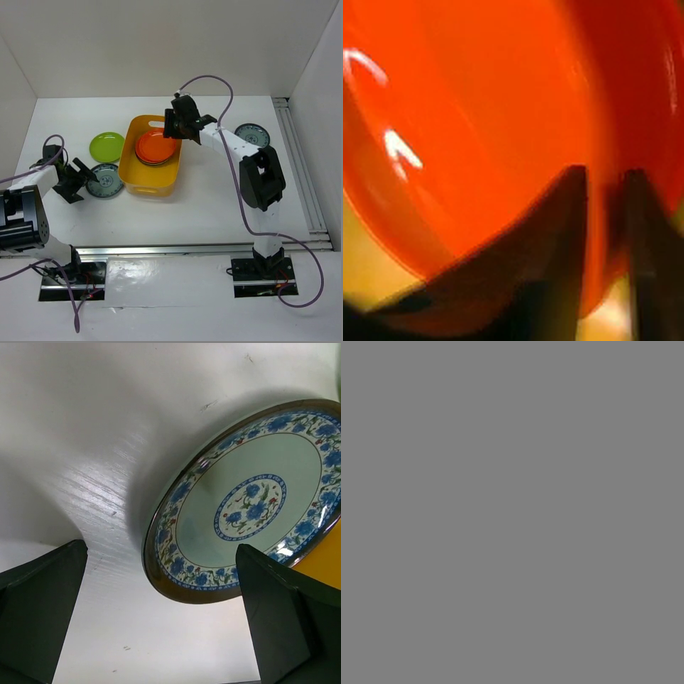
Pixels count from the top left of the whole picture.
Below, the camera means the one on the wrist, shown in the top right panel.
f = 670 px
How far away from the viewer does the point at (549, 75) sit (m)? 0.177
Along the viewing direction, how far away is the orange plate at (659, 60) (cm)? 19.6
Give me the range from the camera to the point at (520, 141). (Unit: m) 0.197
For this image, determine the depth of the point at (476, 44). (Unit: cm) 19.4
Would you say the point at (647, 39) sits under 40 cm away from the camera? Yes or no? yes
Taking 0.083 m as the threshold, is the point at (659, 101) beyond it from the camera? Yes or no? yes
